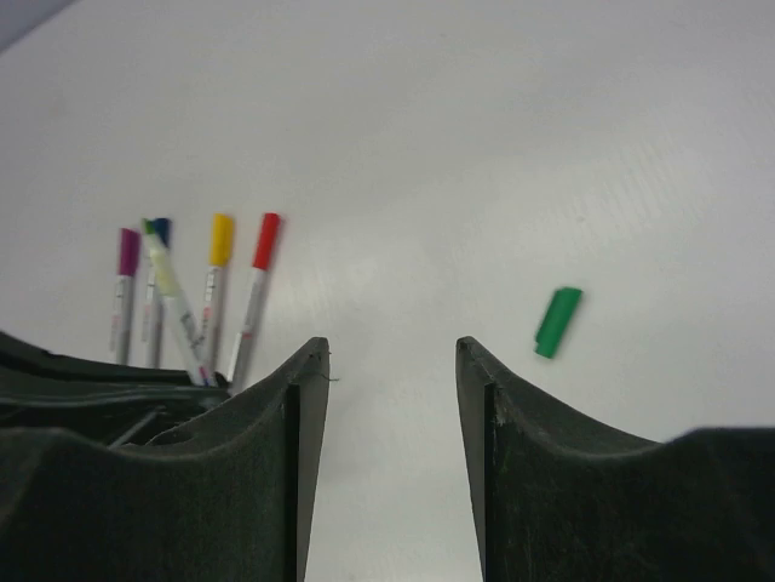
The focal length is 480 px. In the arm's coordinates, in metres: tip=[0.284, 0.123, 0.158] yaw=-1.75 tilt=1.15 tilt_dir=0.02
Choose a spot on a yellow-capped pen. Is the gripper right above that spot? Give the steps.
Yellow-capped pen: at (222, 223)
Where the gripper would land: (491, 371)
Error right in the image ≈ -0.198 m
Error up in the image ≈ 0.116 m
Image right, in the arm's axes = (cos(yaw), sin(yaw)) = (cos(-1.75), sin(-1.75)) = (-0.178, -0.984)
Image up, in the arm's axes = (-sin(yaw), cos(yaw)) = (0.984, -0.178)
Move = error right * image right + error up * image up = -0.198 * (-0.178, -0.984) + 0.116 * (0.984, -0.178) = (0.149, 0.174) m
New position = tip + move = (0.284, 0.123) + (0.149, 0.174) = (0.433, 0.297) m
Distance to move = sqrt(0.149^2 + 0.174^2) = 0.229 m
Lined up (within 0.02 m)? 0.229 >= 0.02, so no
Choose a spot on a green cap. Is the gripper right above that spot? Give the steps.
Green cap: at (566, 297)
Where the gripper would land: (491, 371)
Error right in the image ≈ 0.046 m
Error up in the image ≈ 0.039 m
Image right, in the arm's axes = (cos(yaw), sin(yaw)) = (cos(-1.75), sin(-1.75)) = (-0.178, -0.984)
Image up, in the arm's axes = (-sin(yaw), cos(yaw)) = (0.984, -0.178)
Move = error right * image right + error up * image up = 0.046 * (-0.178, -0.984) + 0.039 * (0.984, -0.178) = (0.030, -0.052) m
New position = tip + move = (0.284, 0.123) + (0.030, -0.052) = (0.314, 0.071) m
Distance to move = sqrt(0.030^2 + (-0.052)^2) = 0.060 m
Lined up (within 0.02 m)? 0.060 >= 0.02, so no
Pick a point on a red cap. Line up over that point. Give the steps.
Red cap: at (270, 227)
Where the gripper would land: (491, 371)
Error right in the image ≈ -0.152 m
Error up in the image ≈ 0.107 m
Image right, in the arm's axes = (cos(yaw), sin(yaw)) = (cos(-1.75), sin(-1.75)) = (-0.178, -0.984)
Image up, in the arm's axes = (-sin(yaw), cos(yaw)) = (0.984, -0.178)
Move = error right * image right + error up * image up = -0.152 * (-0.178, -0.984) + 0.107 * (0.984, -0.178) = (0.132, 0.131) m
New position = tip + move = (0.284, 0.123) + (0.132, 0.131) = (0.416, 0.254) m
Distance to move = sqrt(0.132^2 + 0.131^2) = 0.186 m
Already lined up (within 0.02 m)? 0.186 >= 0.02, so no
